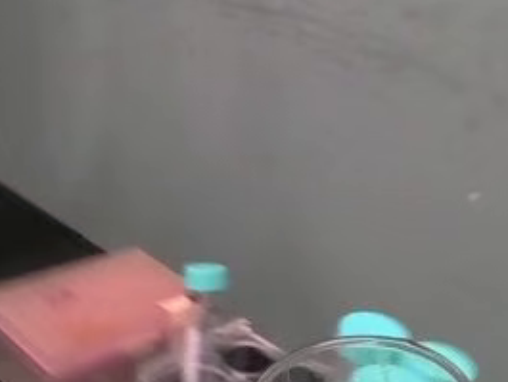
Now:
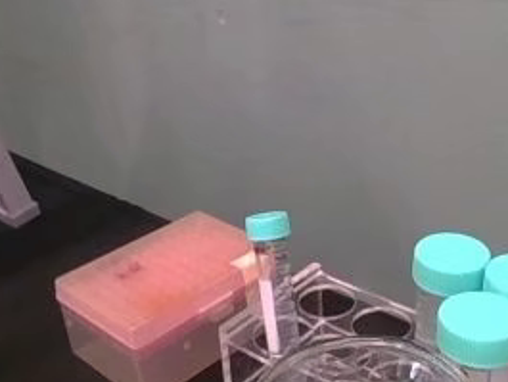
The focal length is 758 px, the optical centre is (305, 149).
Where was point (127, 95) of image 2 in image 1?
[84, 118]
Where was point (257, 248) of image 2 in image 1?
[190, 296]
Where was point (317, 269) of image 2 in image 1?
[244, 325]
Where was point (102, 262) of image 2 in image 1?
[33, 281]
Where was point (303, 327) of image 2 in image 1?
[221, 379]
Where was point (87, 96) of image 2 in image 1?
[43, 112]
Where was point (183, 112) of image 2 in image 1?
[136, 145]
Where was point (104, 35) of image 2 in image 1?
[72, 56]
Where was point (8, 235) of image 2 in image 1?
out of view
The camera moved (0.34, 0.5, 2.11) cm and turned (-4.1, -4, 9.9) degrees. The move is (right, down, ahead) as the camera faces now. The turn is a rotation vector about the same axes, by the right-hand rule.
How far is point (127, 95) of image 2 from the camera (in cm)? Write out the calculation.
Match in image 1: (84, 118)
Lens distortion: small
With the camera's turn undone = (84, 118) rotated by (4.1, 4, -9.9) degrees = (133, 98)
Disparity in x = 133 − 127 = 6 px, too small to triangulate
Depth by eye ≈ 112.7 cm
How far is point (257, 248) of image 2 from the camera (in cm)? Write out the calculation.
Match in image 1: (190, 296)
Lens distortion: small
With the camera's turn undone = (190, 296) rotated by (4.1, 4, -9.9) degrees = (266, 252)
Disparity in x = 266 − 257 = 9 px, too small to triangulate
Depth by eye ≈ 37.4 cm
